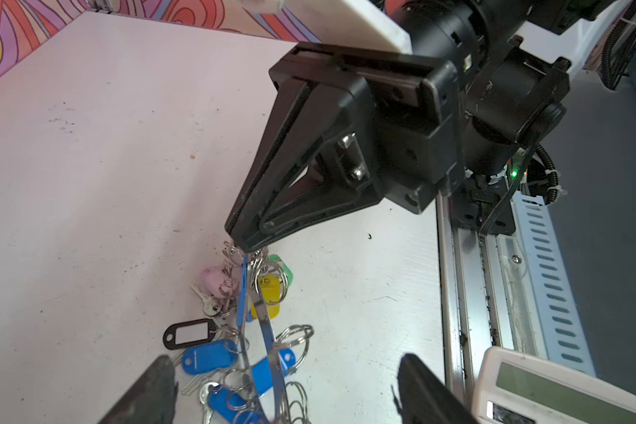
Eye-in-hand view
the keys at [210, 355] side-to-side offset from the fingertips: Left by 66 mm
remaining end effector advance to the keys at [210, 355]: 136 mm
